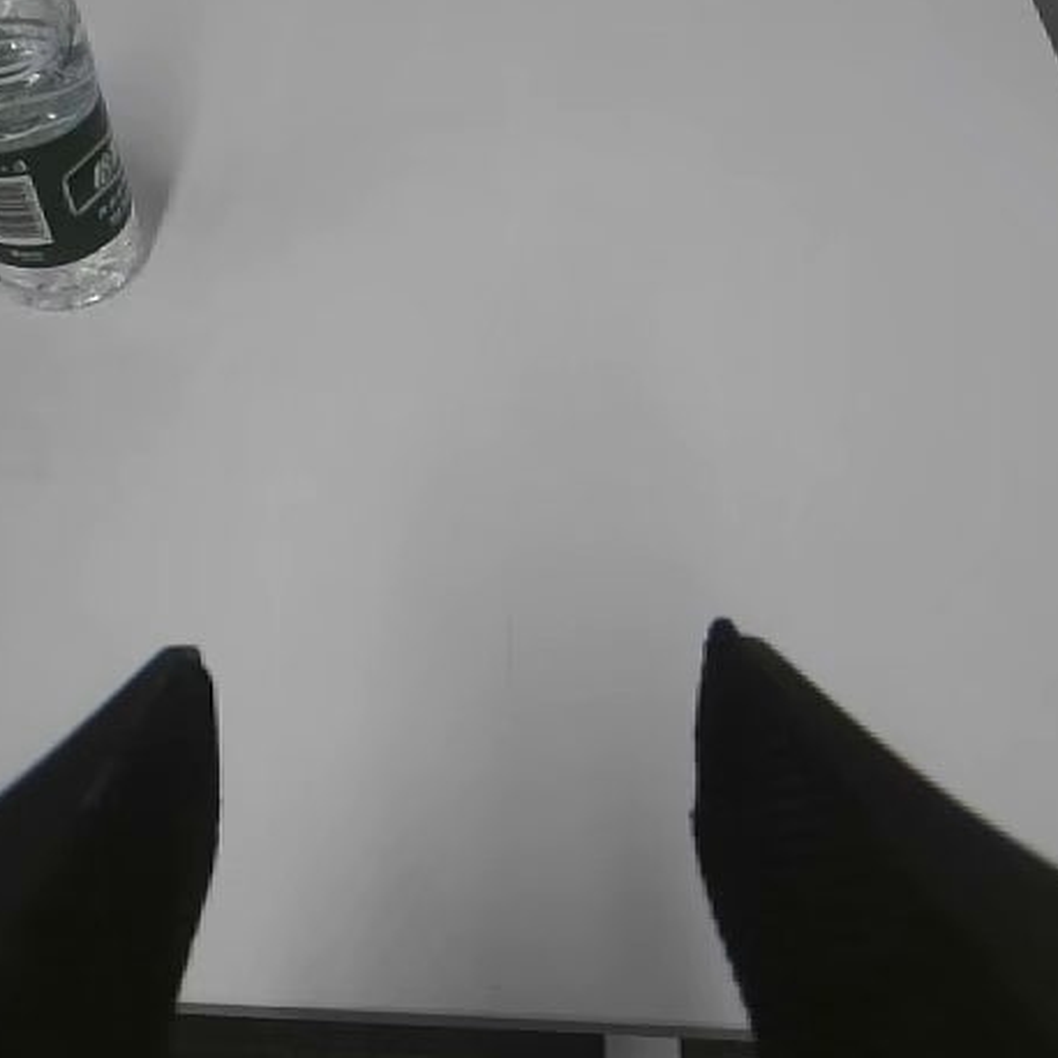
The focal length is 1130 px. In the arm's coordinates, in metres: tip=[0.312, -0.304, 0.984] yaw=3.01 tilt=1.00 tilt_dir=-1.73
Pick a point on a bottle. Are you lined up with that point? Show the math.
Bottle: at (21, 135)
Where the gripper would land if lowered straight down: (415, 996)
Error right in the image ≈ -0.130 m
Error up in the image ≈ 0.248 m
Image right, in the arm's axes = (cos(yaw), sin(yaw)) = (cos(3.01), sin(3.01)) = (-0.991, 0.131)
Image up, in the arm's axes = (-sin(yaw), cos(yaw)) = (-0.131, -0.991)
Move = error right × image right + error up × image up = -0.130 × (-0.991, 0.131) + 0.248 × (-0.131, -0.991) = (0.096, -0.263) m
Goal = tip + move = (0.312, -0.304) + (0.096, -0.263) = (0.408, -0.567) m
Length of the move = √(0.096² + (-0.263)²) = 0.280 m
Lined up (within 0.02 m)? 0.280 ≥ 0.02, so no
